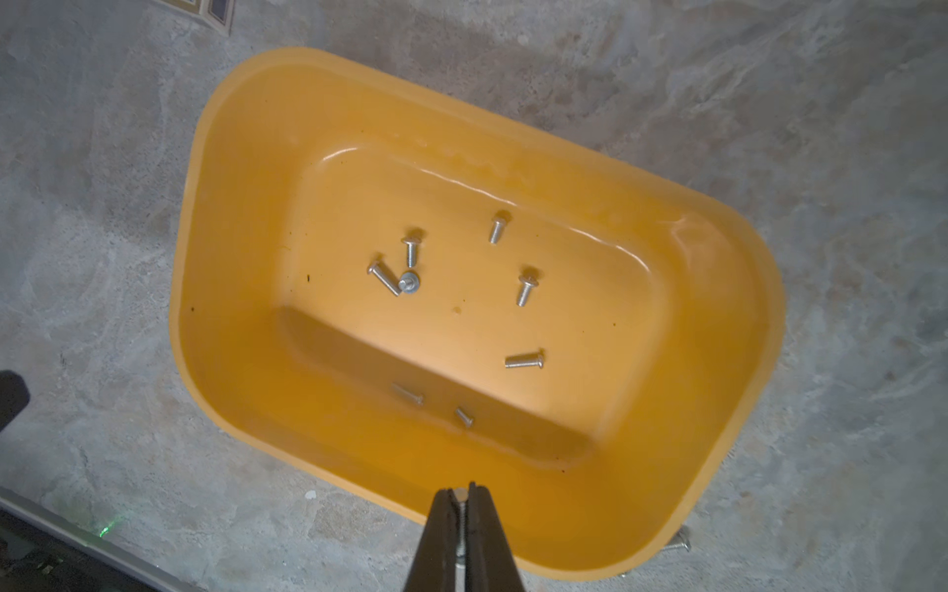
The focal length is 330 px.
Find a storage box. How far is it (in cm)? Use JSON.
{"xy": [230, 357], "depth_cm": 18.9}
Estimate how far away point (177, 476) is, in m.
0.26
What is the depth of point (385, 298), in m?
0.21
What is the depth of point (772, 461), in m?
0.20
